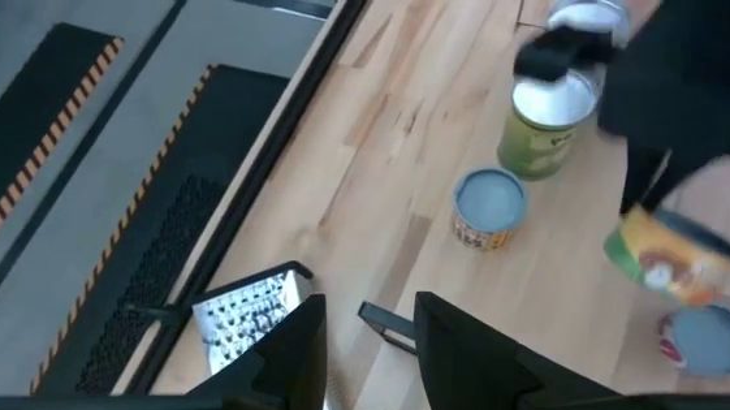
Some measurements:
If we only count the gripper's forward direction, how far is the grater at [241, 319] from the fingertips?
[A] 253.9 centimetres
[B] 121.7 centimetres
[C] 28.0 centimetres
[D] 58.4 centimetres
=> C
Calculate the end-effector-frame translation, excluding approach, that aligns the gripper with the grater at [241, 319].
[A] right 10.2 centimetres; up 16.9 centimetres
[B] right 10.2 centimetres; down 16.9 centimetres
[C] left 10.2 centimetres; down 16.9 centimetres
[D] left 10.2 centimetres; up 16.9 centimetres
=> C
